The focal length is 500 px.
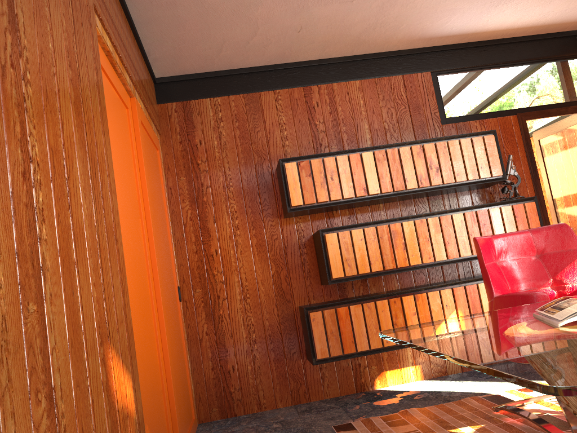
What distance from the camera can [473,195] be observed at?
3.97 meters

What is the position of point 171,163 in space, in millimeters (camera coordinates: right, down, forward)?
(-888, -398, 3777)

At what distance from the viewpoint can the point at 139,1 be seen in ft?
9.34

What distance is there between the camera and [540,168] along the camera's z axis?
511 centimetres

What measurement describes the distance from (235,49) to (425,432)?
2.75 meters

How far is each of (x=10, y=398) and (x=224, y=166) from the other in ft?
9.95

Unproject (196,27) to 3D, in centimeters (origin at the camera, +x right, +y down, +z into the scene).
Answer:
(-59, -121, 322)

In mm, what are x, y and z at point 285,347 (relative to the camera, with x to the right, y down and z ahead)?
(-23, 960, 3663)

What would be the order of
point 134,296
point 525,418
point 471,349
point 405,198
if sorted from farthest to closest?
1. point 405,198
2. point 525,418
3. point 134,296
4. point 471,349

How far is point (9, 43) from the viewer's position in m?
1.10

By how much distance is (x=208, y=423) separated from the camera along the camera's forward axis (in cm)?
351

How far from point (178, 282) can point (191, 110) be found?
1.31 m

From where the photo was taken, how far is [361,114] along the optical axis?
3981 mm

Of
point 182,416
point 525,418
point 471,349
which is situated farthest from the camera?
point 182,416

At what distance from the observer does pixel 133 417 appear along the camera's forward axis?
169cm

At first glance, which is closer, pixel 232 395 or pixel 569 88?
pixel 232 395

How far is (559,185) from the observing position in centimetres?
464

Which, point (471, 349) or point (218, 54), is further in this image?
point (218, 54)

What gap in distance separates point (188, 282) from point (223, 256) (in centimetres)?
32

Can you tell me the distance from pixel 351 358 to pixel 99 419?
7.60 ft

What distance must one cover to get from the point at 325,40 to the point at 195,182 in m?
1.43

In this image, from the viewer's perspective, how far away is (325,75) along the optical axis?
3.99 meters

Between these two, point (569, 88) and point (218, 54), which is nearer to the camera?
point (218, 54)
